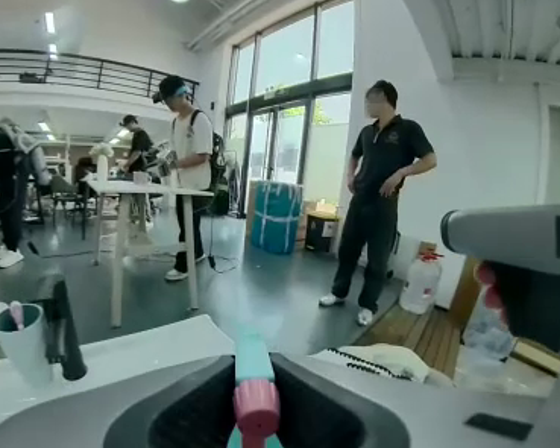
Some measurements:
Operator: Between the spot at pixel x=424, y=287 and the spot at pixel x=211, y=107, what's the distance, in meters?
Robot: 5.43
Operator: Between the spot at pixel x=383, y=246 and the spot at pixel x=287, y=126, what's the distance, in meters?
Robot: 3.31
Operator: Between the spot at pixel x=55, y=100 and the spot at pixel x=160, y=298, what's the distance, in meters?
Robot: 5.02
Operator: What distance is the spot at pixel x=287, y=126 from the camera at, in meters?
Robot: 4.08
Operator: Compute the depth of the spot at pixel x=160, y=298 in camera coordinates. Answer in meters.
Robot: 1.33
